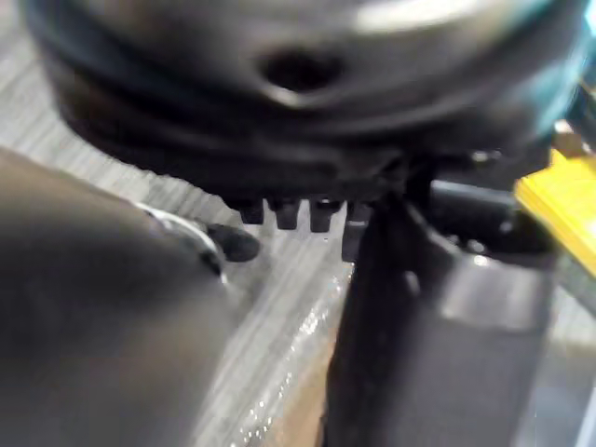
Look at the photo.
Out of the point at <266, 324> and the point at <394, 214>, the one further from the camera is the point at <266, 324>.
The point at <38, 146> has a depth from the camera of 0.516 m.
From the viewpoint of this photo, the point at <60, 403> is 0.085 m away.
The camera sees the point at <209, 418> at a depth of 0.590 m.
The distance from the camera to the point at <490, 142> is 0.046 m.
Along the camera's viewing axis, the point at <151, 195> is 0.553 m out.
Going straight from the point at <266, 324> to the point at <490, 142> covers 0.612 m.
